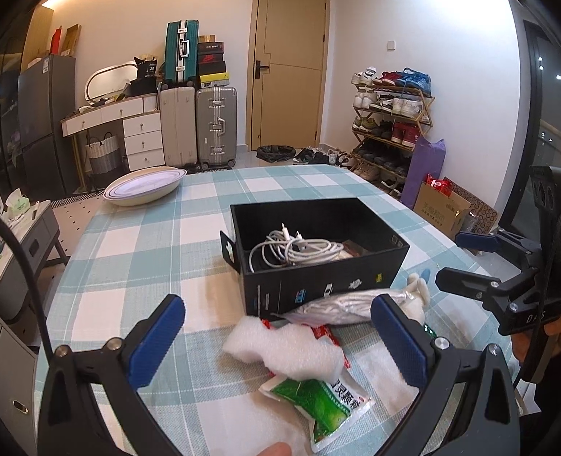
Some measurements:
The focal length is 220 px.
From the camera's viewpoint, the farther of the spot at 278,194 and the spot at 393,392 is the spot at 278,194.
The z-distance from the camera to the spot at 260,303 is 189 mm.
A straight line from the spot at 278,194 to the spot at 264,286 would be 315 mm long.
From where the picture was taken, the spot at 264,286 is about 178 mm away.
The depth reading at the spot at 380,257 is 204 mm.
